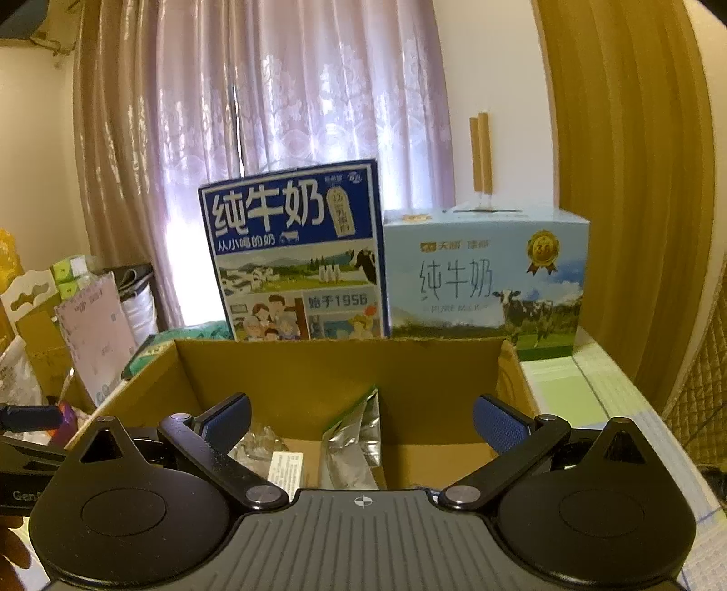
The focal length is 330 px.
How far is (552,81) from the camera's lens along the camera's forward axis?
392 millimetres

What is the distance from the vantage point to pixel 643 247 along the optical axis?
49.3 cm

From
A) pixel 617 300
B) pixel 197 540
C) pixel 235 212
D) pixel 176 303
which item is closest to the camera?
pixel 197 540

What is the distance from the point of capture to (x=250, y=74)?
1.070 meters

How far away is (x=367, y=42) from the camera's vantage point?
101.6 cm

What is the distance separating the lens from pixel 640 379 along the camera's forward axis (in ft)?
2.039

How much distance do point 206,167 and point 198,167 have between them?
4.5cm

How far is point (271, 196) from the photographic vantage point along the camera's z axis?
0.376 meters

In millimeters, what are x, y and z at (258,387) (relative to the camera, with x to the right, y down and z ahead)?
(-105, 76, 327)

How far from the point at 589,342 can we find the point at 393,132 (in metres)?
1.048

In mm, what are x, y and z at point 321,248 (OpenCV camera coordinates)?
(-49, -76, 401)

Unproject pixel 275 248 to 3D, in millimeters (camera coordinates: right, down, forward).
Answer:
(-107, -78, 403)

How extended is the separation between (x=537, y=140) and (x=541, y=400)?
453 millimetres

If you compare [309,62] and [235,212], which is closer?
[235,212]

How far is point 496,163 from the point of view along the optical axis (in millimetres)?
742

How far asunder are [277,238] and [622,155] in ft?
1.989

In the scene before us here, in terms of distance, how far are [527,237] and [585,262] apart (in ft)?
0.317

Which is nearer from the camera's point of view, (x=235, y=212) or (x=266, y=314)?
(x=235, y=212)

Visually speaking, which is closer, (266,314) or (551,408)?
(551,408)

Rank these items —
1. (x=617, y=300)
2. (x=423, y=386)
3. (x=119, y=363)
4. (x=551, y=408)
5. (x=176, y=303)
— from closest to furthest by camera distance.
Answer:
(x=423, y=386), (x=551, y=408), (x=617, y=300), (x=119, y=363), (x=176, y=303)

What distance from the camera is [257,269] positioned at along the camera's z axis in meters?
0.415

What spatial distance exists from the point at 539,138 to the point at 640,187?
0.227m

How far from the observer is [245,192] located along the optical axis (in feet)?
1.228
